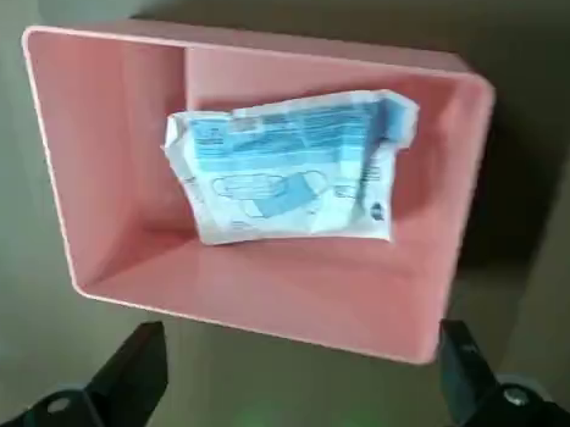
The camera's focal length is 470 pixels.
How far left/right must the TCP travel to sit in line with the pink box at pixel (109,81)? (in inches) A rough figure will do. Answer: 7 in to the left
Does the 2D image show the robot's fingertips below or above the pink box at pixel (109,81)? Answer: below
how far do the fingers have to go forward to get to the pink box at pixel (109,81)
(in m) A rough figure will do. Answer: 0.27 m
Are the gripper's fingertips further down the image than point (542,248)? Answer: yes
